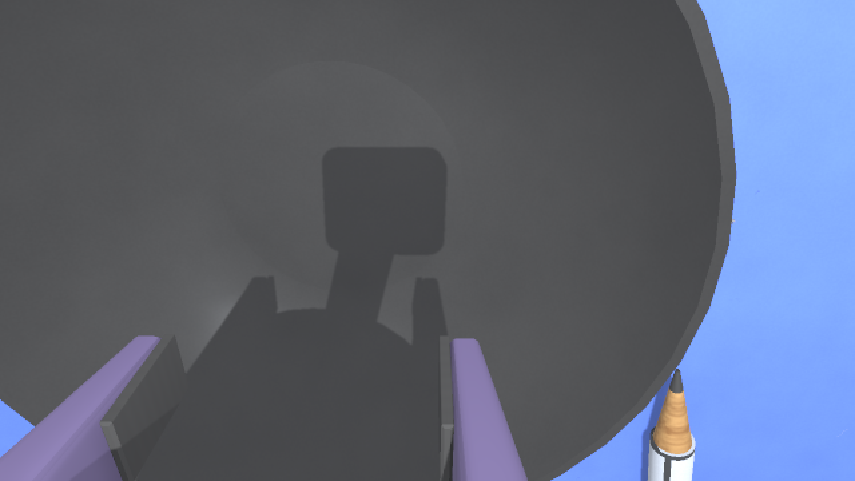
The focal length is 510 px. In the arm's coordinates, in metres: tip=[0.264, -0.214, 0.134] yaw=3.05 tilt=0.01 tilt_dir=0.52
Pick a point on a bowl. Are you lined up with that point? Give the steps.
Bowl: at (360, 217)
Where the gripper would land: (368, 183)
Error right in the picture ≈ -0.004 m
Error up in the picture ≈ -0.012 m
Picture right, in the arm's axes = (cos(yaw), sin(yaw)) = (cos(3.05), sin(3.05)) = (-0.996, 0.091)
Picture up, in the arm's axes = (-sin(yaw), cos(yaw)) = (-0.091, -0.996)
Move = error right · picture right + error up · picture up = -0.004 · (-0.996, 0.091) + (-0.012) · (-0.091, -0.996) = (0.005, 0.012) m
Target = tip + move = (0.264, -0.214) + (0.005, 0.012) = (0.269, -0.202) m
Length of the move = √(0.005² + 0.012²) = 0.013 m
Lined up (within 0.02 m)? 0.013 < 0.02, so yes
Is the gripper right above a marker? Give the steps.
Marker: at (672, 438)
Where the gripper would land: (368, 183)
Error right in the picture ≈ 0.118 m
Error up in the picture ≈ -0.105 m
Picture right, in the arm's axes = (cos(yaw), sin(yaw)) = (cos(3.05), sin(3.05)) = (-0.996, 0.091)
Picture up, in the arm's axes = (-sin(yaw), cos(yaw)) = (-0.091, -0.996)
Move = error right · picture right + error up · picture up = 0.118 · (-0.996, 0.091) + (-0.105) · (-0.091, -0.996) = (-0.108, 0.115) m
Target = tip + move = (0.264, -0.214) + (-0.108, 0.115) = (0.156, -0.099) m
Length of the move = √((-0.108)² + 0.115²) = 0.158 m
Lined up (within 0.02 m)? 0.158 ≥ 0.02, so no
